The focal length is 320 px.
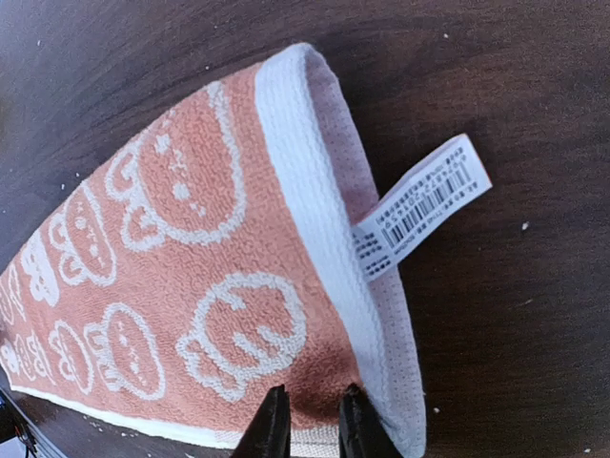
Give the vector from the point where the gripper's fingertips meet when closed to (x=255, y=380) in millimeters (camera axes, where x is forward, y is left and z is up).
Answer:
(8, 20, 3)

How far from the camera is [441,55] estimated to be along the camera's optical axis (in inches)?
2.86

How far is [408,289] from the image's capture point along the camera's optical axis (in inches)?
3.26

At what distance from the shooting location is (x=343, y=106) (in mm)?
82

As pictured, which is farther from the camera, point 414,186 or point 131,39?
point 131,39

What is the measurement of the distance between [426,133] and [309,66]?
0.115 ft

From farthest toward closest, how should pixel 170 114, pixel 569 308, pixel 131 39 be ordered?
pixel 131 39 > pixel 170 114 > pixel 569 308

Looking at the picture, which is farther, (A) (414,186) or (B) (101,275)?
(B) (101,275)

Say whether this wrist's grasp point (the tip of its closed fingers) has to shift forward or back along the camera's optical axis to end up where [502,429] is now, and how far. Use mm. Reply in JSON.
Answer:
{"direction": "back", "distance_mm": 19}

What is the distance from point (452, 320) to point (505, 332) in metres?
0.016

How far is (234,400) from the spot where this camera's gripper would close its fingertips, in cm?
3.3

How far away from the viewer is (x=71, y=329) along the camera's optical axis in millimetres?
153

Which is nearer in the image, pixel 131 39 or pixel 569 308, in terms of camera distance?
pixel 569 308

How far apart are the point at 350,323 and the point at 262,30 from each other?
0.094 m

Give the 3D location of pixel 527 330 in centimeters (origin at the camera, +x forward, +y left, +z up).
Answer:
(7.0, -5.8, -2.8)

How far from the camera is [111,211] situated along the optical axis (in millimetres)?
113

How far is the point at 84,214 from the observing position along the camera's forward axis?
12.5cm

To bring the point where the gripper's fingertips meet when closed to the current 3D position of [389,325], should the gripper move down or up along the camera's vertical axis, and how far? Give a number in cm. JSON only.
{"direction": "up", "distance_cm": 2.8}

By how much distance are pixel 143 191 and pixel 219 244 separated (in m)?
0.036

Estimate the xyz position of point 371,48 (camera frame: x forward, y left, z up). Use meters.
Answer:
(0.080, -0.017, 0.050)

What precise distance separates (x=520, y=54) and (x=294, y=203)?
0.073 metres

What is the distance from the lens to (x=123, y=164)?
107 mm

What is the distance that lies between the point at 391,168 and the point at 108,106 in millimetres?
133

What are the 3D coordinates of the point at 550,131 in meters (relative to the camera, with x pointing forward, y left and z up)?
(0.064, -0.061, 0.024)

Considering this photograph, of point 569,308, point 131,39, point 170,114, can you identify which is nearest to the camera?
point 569,308

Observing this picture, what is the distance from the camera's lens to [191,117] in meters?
0.088

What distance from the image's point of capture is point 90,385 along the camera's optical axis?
15.4 centimetres
